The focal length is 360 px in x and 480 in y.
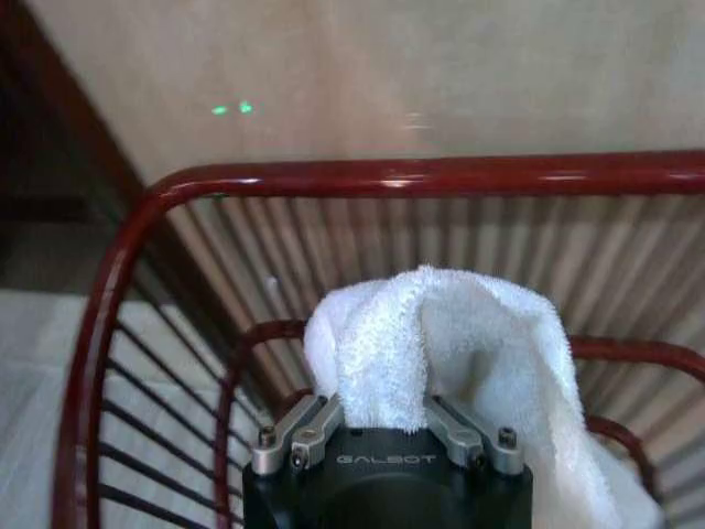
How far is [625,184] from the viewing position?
7.82 inches
